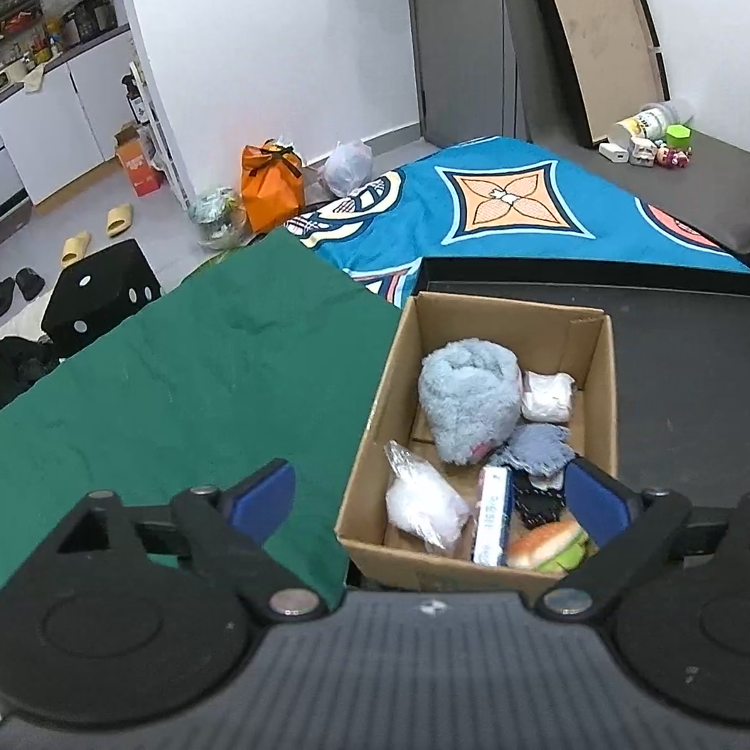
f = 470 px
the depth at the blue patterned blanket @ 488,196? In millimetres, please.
It's roughly 619 millimetres from the lens.

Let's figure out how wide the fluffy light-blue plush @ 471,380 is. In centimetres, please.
Best guess: 7.0 centimetres.

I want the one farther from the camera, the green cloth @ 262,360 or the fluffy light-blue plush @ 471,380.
Probably the green cloth.

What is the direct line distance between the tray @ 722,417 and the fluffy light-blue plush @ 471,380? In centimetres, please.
My estimate is 25.0 centimetres.

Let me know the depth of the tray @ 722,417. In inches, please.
Close to 14.7 inches.

